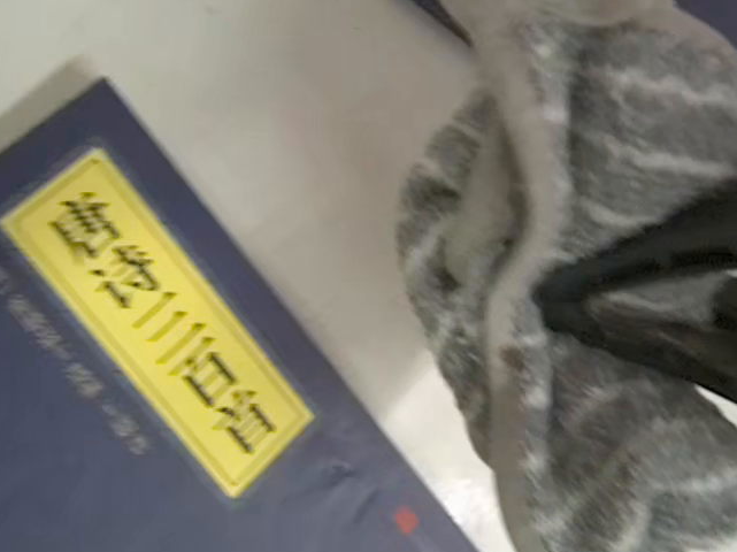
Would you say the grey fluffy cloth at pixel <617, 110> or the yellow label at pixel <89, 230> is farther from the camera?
The yellow label is further away.
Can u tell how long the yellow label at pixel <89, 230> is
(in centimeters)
It comes to about 9.6 cm.
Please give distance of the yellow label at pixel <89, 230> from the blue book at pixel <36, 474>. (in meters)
About 0.061 m, straight-line.
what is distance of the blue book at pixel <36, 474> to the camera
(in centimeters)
Approximately 20.0 cm.
